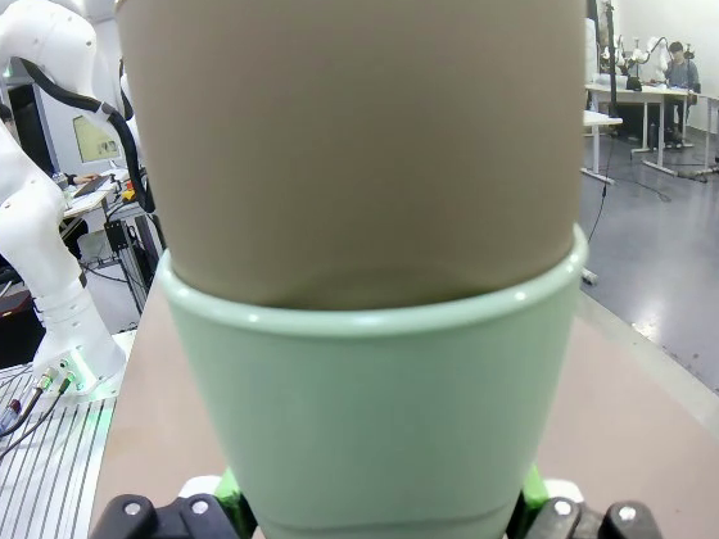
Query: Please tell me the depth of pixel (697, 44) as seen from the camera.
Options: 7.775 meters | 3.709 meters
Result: 3.709 meters
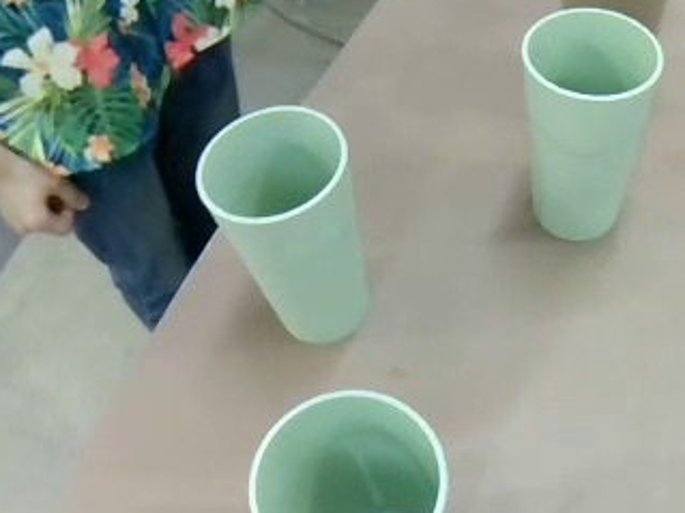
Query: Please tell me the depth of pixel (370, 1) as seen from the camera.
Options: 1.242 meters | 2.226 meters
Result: 2.226 meters
